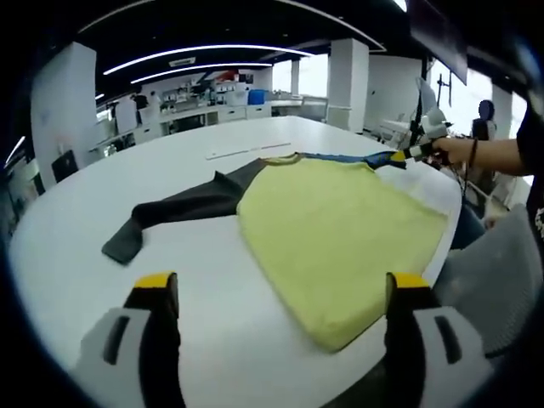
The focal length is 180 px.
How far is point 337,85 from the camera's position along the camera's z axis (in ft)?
12.065

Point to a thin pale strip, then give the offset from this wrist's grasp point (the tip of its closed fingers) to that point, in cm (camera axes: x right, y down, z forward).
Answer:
[246,151], offset (-10.2, -20.5, 42.7)

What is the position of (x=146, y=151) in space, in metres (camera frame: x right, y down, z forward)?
(-0.620, -0.226, 0.646)

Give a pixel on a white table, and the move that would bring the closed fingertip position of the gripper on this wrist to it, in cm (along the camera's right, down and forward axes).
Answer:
(204, 339), offset (-7.3, 8.9, 0.3)

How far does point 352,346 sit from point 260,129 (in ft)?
2.840

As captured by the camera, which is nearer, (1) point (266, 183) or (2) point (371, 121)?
(1) point (266, 183)

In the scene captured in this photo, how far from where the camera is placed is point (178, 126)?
8.758ft

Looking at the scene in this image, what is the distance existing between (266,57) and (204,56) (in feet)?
8.027

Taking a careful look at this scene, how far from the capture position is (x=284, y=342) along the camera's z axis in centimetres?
13.3

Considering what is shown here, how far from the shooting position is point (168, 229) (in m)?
0.256

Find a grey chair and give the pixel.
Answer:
(497, 272)

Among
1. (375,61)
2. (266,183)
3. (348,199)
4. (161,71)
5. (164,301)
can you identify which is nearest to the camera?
(164,301)

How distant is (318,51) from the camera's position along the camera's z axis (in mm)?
4326

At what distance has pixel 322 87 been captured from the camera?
4790 mm

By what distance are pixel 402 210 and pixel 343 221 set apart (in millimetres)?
145

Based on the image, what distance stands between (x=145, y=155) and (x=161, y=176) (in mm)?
334

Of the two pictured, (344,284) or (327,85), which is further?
(327,85)

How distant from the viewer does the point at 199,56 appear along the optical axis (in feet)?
13.530

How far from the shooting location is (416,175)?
0.453 meters

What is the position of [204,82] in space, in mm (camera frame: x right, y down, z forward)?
(-2526, -3936, 4700)
